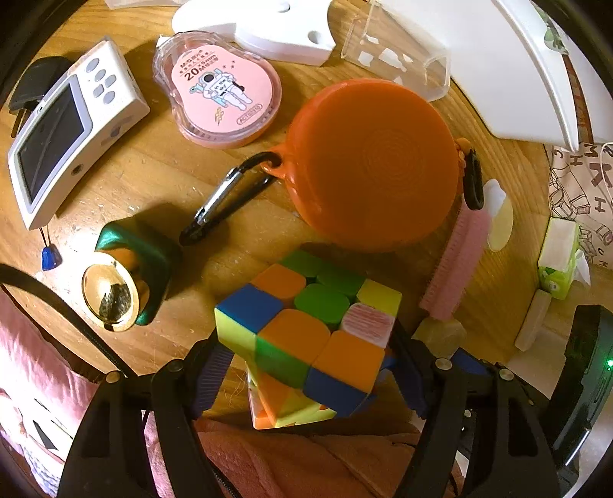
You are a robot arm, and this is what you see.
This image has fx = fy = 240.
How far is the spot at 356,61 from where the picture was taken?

I'd say 98 mm.

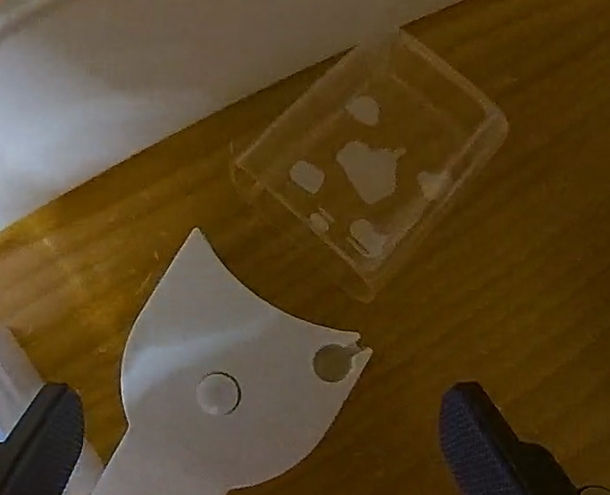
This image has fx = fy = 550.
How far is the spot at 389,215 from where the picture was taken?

I'd say 153 mm.

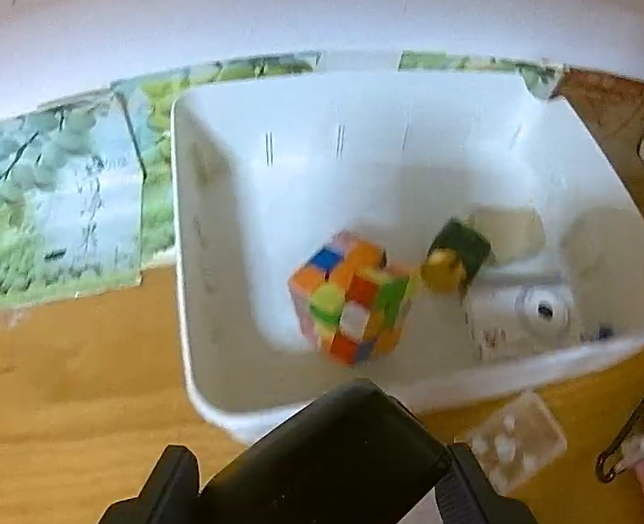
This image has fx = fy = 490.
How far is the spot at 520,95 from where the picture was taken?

I'd say 397 mm.

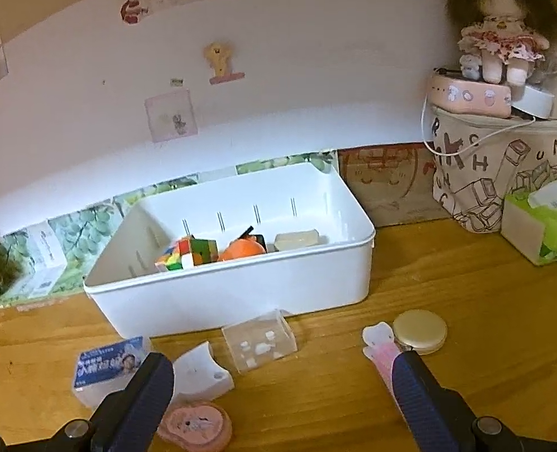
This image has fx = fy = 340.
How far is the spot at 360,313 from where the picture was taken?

I'd say 344 mm.

